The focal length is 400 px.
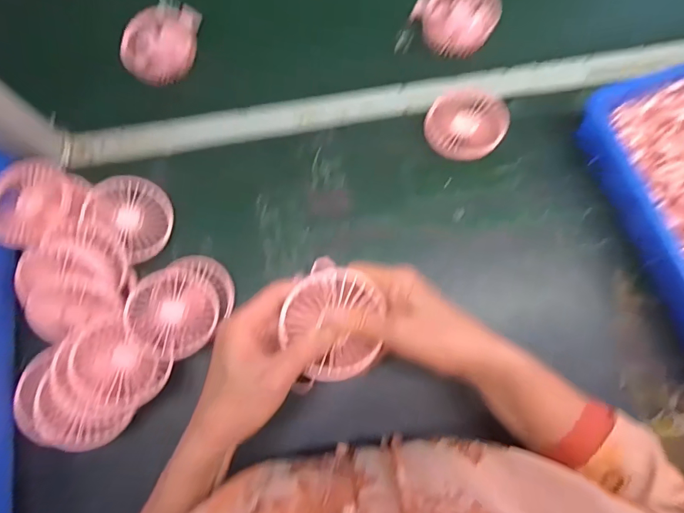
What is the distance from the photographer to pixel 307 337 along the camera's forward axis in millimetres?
314

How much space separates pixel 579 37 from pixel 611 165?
0.690 metres

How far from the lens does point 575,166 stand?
1.517 feet

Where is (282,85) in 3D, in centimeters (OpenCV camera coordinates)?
(-14.6, -42.1, 98.9)

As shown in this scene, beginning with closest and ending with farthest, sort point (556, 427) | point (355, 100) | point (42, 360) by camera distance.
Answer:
1. point (556, 427)
2. point (42, 360)
3. point (355, 100)

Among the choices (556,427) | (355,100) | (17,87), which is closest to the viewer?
(556,427)

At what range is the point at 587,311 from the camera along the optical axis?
428mm

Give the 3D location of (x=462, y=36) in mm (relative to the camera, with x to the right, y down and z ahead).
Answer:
(156, -287, 521)

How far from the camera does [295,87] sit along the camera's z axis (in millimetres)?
982

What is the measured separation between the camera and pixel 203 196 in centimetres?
46.7

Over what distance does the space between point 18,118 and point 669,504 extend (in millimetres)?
662

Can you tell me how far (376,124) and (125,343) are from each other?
0.356 meters

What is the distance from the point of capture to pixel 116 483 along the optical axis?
48.4cm

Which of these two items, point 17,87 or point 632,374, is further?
point 17,87

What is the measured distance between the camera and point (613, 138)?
1.354 feet

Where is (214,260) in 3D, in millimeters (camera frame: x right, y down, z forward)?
(-143, 5, 452)

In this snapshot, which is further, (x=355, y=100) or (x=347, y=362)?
(x=355, y=100)

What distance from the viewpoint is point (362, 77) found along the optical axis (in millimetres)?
971

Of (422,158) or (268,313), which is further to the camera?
(422,158)

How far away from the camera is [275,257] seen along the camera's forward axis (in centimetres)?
45.1

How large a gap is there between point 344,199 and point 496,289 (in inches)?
7.65

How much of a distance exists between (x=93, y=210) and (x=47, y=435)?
0.221 metres

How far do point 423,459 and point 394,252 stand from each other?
214mm
